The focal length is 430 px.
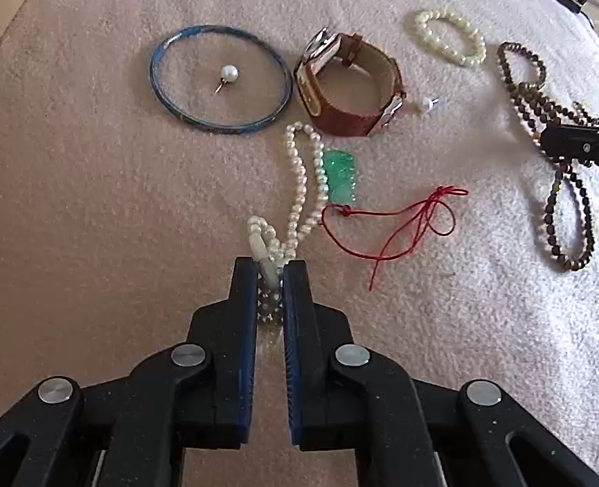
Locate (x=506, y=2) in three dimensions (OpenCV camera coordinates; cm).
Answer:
(20.9, -22.2, 33.3)

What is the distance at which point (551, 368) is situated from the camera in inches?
7.71

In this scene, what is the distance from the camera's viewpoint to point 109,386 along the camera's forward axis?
0.253 ft

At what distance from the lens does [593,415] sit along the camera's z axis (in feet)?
0.65

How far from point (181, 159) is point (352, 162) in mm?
79

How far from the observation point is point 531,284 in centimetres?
20.9

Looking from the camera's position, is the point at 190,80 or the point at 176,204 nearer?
the point at 176,204

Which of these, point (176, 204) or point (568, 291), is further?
point (568, 291)

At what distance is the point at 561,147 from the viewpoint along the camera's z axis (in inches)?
8.97

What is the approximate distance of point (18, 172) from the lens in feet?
0.47

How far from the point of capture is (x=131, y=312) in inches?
5.71

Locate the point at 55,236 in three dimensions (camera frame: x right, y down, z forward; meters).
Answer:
(-0.092, 0.001, 0.144)

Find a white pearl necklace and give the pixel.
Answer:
(300, 182)

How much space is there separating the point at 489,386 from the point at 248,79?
0.17m

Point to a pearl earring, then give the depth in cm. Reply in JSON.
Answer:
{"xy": [226, 74], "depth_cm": 18.8}

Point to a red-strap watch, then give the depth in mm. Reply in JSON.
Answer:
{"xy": [351, 87], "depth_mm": 218}

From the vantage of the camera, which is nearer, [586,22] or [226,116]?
[226,116]

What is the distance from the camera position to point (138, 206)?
15.9 centimetres

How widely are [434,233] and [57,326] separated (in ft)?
0.55

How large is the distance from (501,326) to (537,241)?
0.207ft
